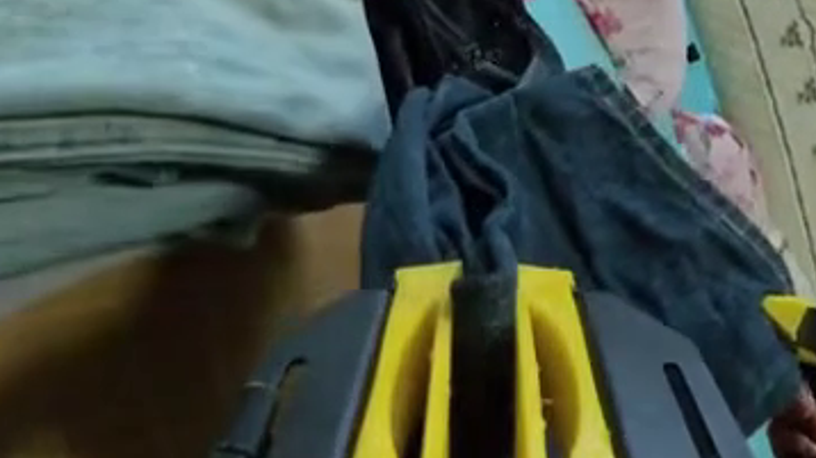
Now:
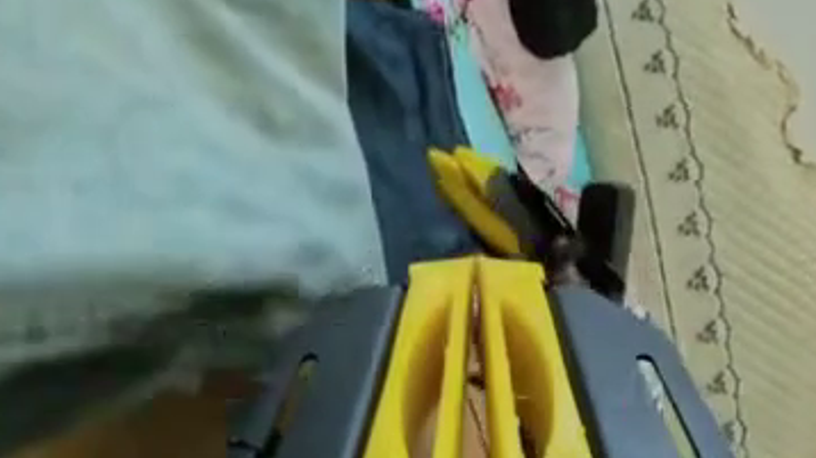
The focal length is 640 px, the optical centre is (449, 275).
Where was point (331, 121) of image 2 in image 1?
[339, 14]
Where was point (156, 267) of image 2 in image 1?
[155, 98]
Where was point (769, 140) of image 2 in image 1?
out of view
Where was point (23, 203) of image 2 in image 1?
[60, 58]
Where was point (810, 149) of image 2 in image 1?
out of view
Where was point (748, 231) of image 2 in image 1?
out of view
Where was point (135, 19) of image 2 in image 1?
out of view
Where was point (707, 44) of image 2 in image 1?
out of view
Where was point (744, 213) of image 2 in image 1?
out of view
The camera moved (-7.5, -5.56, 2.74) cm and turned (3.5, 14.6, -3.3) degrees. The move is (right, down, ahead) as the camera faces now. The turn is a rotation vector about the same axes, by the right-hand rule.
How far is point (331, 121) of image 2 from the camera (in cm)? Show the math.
In image 1: (339, 14)
Lens distortion: too large to triangulate
Depth ~ 26.2 cm
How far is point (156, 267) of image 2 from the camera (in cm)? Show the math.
In image 1: (155, 98)
Lens distortion: too large to triangulate
Depth ~ 14.9 cm
